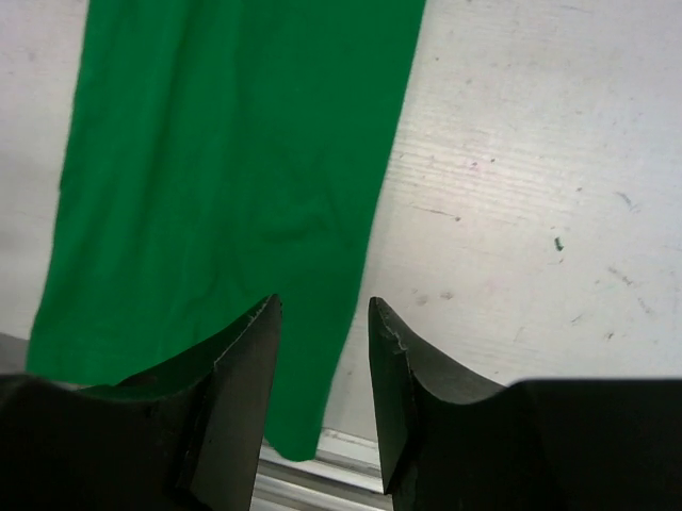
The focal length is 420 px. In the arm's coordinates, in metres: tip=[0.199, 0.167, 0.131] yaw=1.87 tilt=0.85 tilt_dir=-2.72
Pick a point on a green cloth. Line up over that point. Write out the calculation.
Green cloth: at (232, 125)
Where the gripper would land: (358, 279)
Offset right in the image ≈ -0.082 m
Offset up in the image ≈ 0.098 m
Image right, in the arm's axes = (cos(yaw), sin(yaw)) = (cos(1.87), sin(1.87)) = (-0.295, 0.956)
Image up, in the arm's axes = (-sin(yaw), cos(yaw)) = (-0.956, -0.295)
Move = offset right × image right + offset up × image up = -0.082 × (-0.295, 0.956) + 0.098 × (-0.956, -0.295) = (-0.069, -0.107) m
New position = tip + move = (0.199, 0.167) + (-0.069, -0.107) = (0.130, 0.060) m
Length of the move = √((-0.069)² + (-0.107)²) = 0.127 m
Already lined up (within 0.02 m)? 0.127 ≥ 0.02, so no
